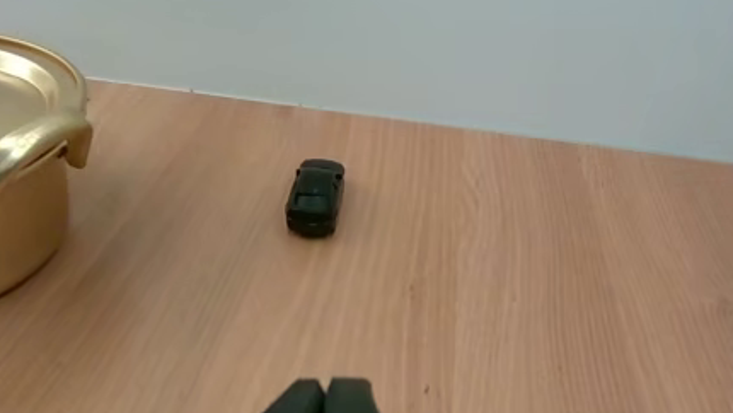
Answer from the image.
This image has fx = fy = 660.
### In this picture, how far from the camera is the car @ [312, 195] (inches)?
The distance between the lens and the car @ [312, 195] is 14 in.

